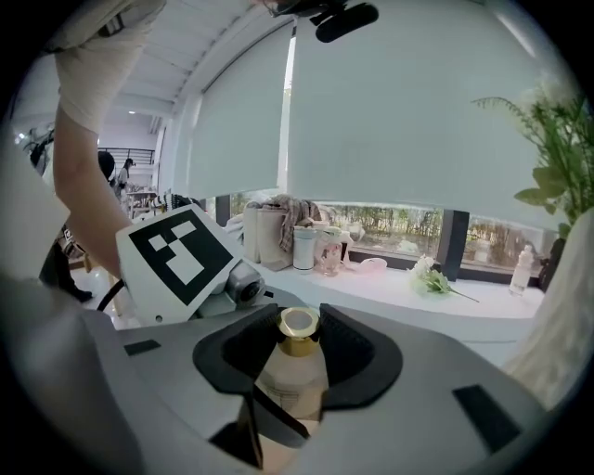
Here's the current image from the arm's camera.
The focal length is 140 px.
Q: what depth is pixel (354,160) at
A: ~56.6cm
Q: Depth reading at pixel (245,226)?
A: ~66.4cm
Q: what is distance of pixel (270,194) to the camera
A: ~86.1cm
